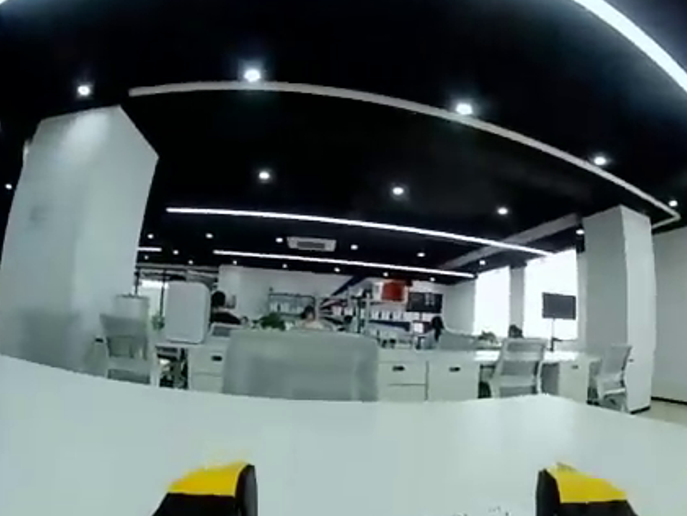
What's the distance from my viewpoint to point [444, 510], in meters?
0.272 meters
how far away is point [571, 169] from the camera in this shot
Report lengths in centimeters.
302.7 centimeters
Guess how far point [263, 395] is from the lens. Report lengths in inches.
34.8 inches
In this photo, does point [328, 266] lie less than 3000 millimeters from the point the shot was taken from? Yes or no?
no
